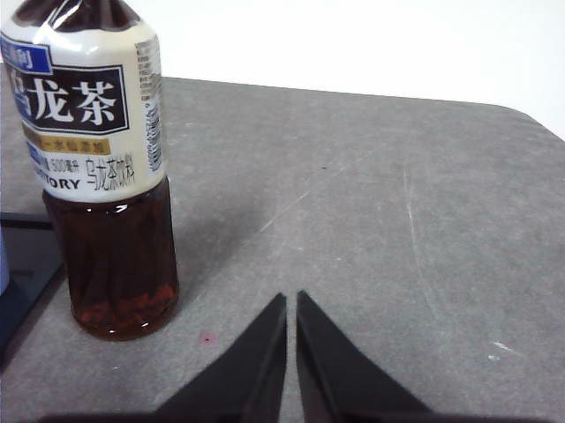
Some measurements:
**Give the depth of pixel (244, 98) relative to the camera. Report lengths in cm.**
63.2 cm.

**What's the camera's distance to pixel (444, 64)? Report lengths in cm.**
66.1 cm.

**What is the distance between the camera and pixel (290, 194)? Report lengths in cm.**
40.2 cm.

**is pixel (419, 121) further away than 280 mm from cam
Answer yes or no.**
Yes.

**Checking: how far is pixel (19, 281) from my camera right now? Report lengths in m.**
0.264 m.

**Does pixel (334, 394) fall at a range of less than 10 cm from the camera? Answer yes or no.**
Yes.

